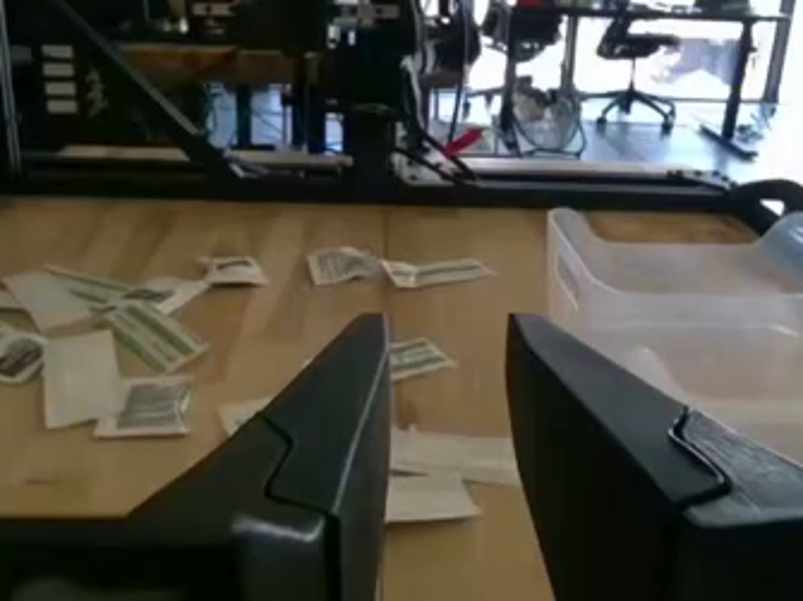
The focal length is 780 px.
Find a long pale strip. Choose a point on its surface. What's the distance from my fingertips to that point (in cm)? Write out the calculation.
Where the fingertips would meet: at (466, 357), depth: about 10.9 cm
Long pale strip: at (85, 386), depth: about 43.7 cm
Ahead = object depth - fingertip depth = 43.7 - 10.9 = 32.8 cm
Right of the fingertips: about -18.2 cm
Down from the fingertips: about 7.3 cm
Straight-line distance = sqrt(ahead^2 + right^2 + down^2) = sqrt(32.8^2 + (-18.2)^2 + 7.3^2) = 38.2 cm
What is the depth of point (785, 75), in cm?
418.1
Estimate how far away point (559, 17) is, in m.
3.948
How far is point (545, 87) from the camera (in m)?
4.132
